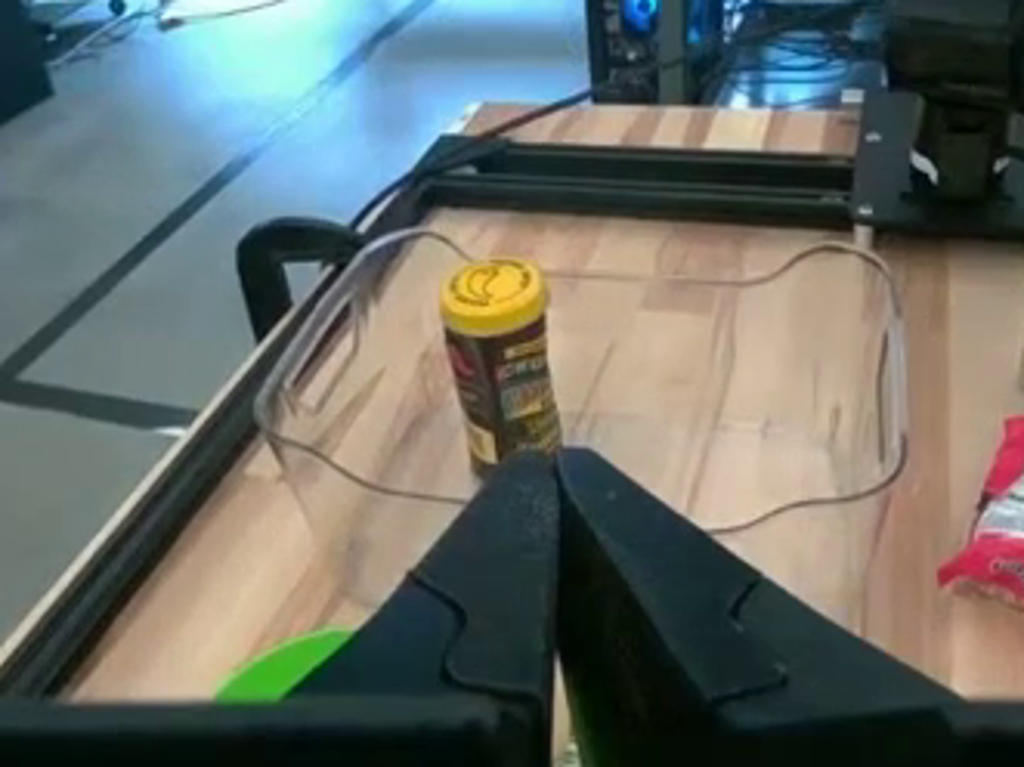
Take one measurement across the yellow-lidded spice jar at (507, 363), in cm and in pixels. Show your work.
Actual size ≈ 4.3 cm
Edges: (454, 372), (545, 357)
Size in the image = sqrt((545 - 454)^2 + (372 - 357)^2) = 92 px
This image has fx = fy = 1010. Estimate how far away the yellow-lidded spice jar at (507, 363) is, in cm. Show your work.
Distance from the camera = focal length * actual size / size in the image = 1010 * 4.3 / 92 = 47.2 cm
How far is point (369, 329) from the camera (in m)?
0.644
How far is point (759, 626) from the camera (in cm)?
6.7
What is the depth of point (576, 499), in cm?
9.1
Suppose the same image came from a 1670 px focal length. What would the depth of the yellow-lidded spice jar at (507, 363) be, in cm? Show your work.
Distance from the camera = focal length * actual size / size in the image = 1670 * 4.3 / 92 = 78.1 cm
